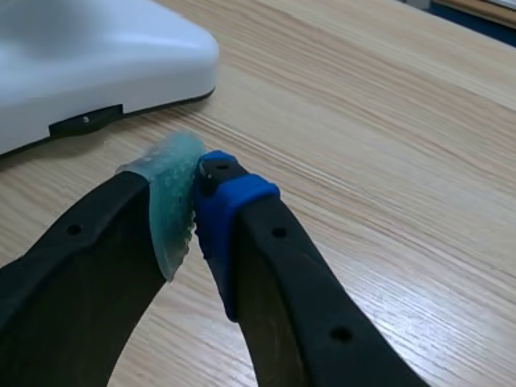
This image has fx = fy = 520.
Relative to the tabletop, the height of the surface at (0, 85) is 2.0in.
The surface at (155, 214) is 5.9in above the tabletop.
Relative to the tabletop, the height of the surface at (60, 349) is 6.4in.
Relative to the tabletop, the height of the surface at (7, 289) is 6.8in.
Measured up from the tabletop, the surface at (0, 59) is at 2.3in.
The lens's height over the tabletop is 9.7in.
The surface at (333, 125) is 0.0in above the tabletop.
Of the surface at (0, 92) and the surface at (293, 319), the surface at (0, 92) is lower.
